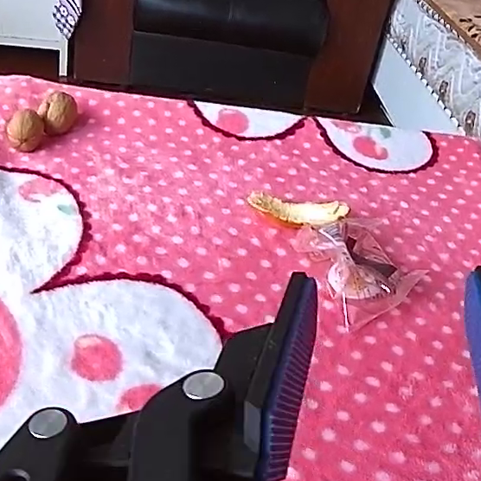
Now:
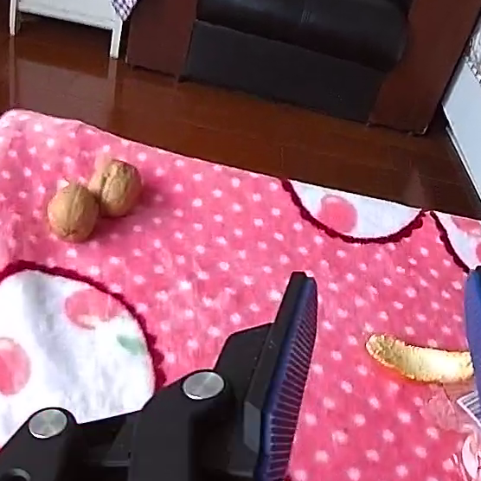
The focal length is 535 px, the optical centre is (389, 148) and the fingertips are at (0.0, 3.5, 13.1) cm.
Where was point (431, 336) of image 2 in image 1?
[308, 199]
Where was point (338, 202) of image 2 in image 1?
[233, 113]
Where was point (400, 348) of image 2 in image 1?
[278, 203]
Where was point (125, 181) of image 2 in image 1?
[64, 104]
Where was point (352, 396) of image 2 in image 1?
[236, 237]
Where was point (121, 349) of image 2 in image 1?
[59, 213]
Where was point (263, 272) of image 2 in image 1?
[170, 161]
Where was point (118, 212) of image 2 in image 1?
[60, 129]
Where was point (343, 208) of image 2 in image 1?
[237, 117]
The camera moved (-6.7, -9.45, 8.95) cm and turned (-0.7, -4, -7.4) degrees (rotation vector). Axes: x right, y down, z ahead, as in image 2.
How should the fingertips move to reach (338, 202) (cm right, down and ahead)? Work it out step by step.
In image 1: (233, 113)
Lens distortion: small
Corrected for the turn = (233, 113) rotated by (0.7, 4, 7.4) degrees = (279, 90)
Shift in y = 90 - 202 = -112 px
Pixels from centre = 90 - 148 = -58 px
Depth = (focal length × move down - pixels from centre × move ahead) / shift = (535 × (-9.45) - (-58) × 8.95) / (-112) = (-5055.75 - (-519.1)) / (-112) = -4536.65 / (-112) = 40.5 cm
Right of the camera = (x - centre x) × depth / focal length = (338 - 389) × 40.5 / 535 = -3.9 cm
Down from the camera = (y - centre y) × depth / focal length = (202 - 148) × 40.5 / 535 = 4.1 cm
Offset = (right, down, depth) - fingertips = (-3.9, 4.1, 40.5) - (0.0, 3.5, 13.1) = (-3.9, 0.6, 27.4) cm
Is that point where the fingertips would close? no
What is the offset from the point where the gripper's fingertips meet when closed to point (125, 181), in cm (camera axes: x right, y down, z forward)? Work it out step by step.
In image 1: (64, 104)
Lens distortion: too large to triangulate
Depth by eye ≈ 31.0 cm
Right of the camera ≈ -16.9 cm
Down from the camera ≈ 2.1 cm
Offset = (right, down, depth) - fingertips = (-16.9, 2.1, 31.0) - (0.0, 3.5, 13.1) = (-16.9, -1.4, 17.9) cm
Is that point where the fingertips would close? no
